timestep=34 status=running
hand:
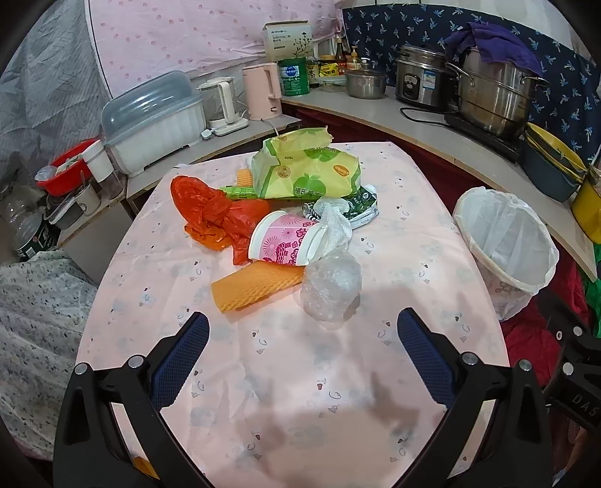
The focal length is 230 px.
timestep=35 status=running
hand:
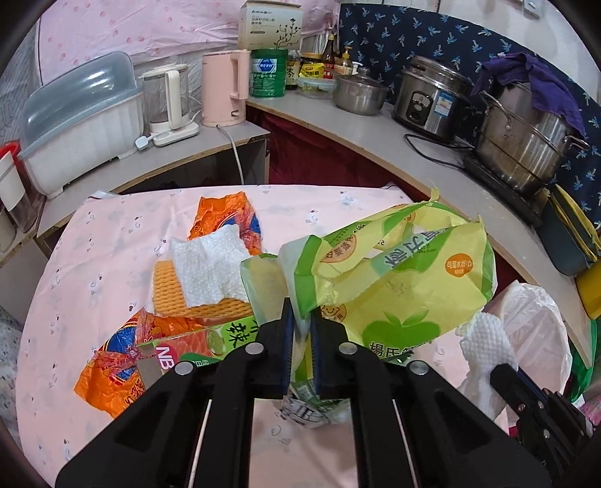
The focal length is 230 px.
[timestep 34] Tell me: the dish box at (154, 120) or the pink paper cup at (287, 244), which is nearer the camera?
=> The nearer one is the pink paper cup.
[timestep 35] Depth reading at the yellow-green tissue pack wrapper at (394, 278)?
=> I'd say 112 millimetres.
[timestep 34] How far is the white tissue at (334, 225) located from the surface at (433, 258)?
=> About 155 millimetres apart.
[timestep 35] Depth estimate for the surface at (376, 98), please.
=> I'd say 608 millimetres.
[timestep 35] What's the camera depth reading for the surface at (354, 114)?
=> Depth: 636 millimetres.
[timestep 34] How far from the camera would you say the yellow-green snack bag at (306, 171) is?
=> That's 341 millimetres.
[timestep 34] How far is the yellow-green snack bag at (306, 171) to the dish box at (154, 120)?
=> About 636 millimetres.
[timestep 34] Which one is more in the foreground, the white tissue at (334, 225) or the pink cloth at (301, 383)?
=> Going with the pink cloth.
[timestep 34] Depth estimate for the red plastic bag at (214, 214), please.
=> It's about 302 millimetres away.
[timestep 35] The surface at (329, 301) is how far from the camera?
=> The camera is 107 millimetres from the surface at (329, 301).
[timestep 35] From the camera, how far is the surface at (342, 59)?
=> 767 millimetres from the camera.
